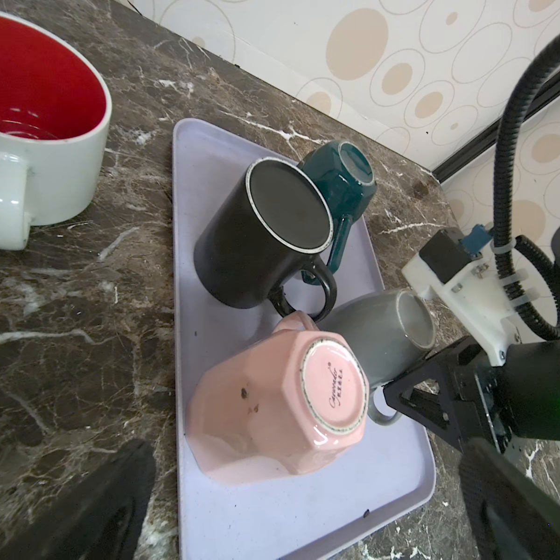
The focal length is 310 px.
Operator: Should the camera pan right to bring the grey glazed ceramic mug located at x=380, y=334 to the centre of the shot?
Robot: Yes.
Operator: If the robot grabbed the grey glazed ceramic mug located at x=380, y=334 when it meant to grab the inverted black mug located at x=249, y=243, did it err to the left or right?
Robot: Right.
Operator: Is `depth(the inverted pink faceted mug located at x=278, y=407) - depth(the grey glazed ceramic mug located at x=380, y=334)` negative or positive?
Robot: Negative.
